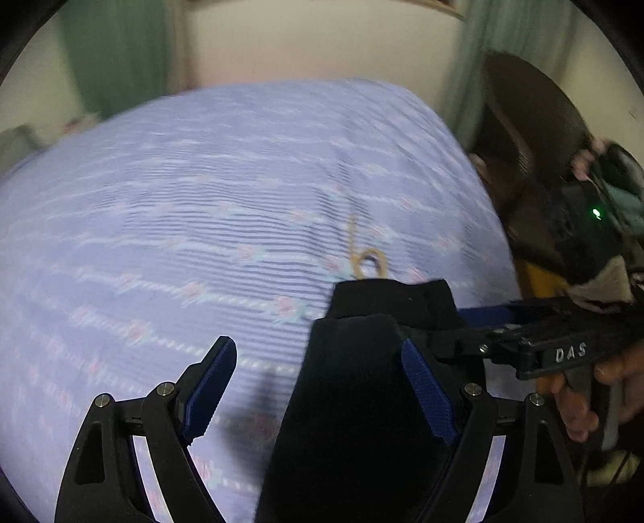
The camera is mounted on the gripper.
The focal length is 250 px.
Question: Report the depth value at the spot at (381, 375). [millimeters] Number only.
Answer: 128

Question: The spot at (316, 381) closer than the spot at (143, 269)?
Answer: Yes

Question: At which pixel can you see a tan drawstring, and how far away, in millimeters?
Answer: (353, 257), 242 millimetres

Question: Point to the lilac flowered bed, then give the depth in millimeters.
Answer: (201, 209), 267 millimetres

